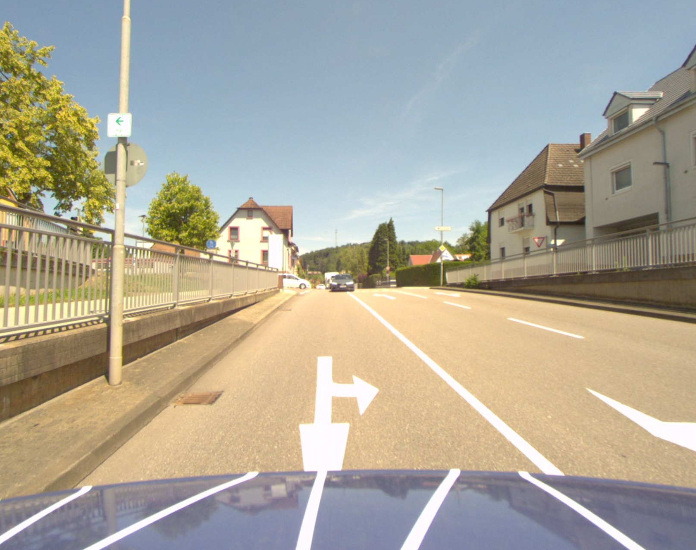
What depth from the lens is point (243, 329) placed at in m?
10.0

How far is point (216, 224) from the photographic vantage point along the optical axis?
28.9 m

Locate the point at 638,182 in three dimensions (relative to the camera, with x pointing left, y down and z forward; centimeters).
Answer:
(-1447, -468, 2080)

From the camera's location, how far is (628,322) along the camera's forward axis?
11.1 m

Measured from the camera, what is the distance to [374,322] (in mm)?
12195

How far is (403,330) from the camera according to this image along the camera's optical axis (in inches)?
410

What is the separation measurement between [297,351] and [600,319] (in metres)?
9.11

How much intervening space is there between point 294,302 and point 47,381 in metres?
16.1

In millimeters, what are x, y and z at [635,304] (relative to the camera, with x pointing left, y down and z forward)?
(-8907, 922, 12911)

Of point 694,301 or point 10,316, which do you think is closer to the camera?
point 10,316

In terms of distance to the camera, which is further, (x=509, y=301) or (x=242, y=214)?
(x=242, y=214)

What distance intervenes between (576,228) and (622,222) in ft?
20.3

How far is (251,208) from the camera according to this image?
1825 inches

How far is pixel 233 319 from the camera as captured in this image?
1191 cm

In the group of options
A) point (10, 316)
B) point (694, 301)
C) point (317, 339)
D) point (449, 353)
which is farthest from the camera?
point (694, 301)

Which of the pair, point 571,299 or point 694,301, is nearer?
point 694,301

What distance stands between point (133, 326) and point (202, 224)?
2285 cm

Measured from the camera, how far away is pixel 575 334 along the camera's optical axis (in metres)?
9.41

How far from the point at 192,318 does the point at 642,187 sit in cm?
2235

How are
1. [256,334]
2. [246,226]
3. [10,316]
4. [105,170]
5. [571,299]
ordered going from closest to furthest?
[10,316]
[105,170]
[256,334]
[571,299]
[246,226]

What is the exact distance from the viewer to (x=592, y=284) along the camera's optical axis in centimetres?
1478

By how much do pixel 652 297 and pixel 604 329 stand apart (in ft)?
11.2

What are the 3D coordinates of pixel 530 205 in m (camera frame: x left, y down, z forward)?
(-13.58, -5.21, 30.69)
